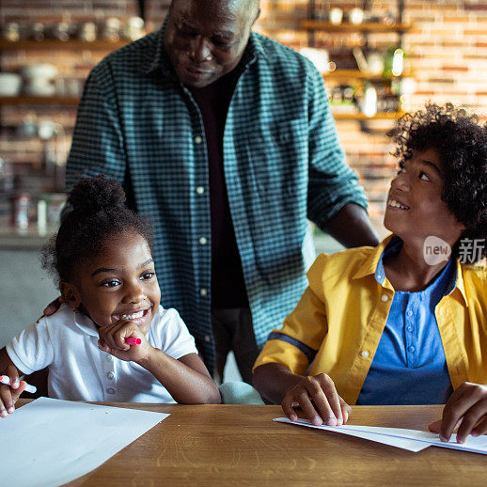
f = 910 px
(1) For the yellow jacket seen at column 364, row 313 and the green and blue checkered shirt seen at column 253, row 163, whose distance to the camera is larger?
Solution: It would be the green and blue checkered shirt.
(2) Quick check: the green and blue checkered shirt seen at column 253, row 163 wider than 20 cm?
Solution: yes
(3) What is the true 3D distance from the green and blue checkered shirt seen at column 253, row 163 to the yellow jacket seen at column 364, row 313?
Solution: The distance is about 0.410 m.
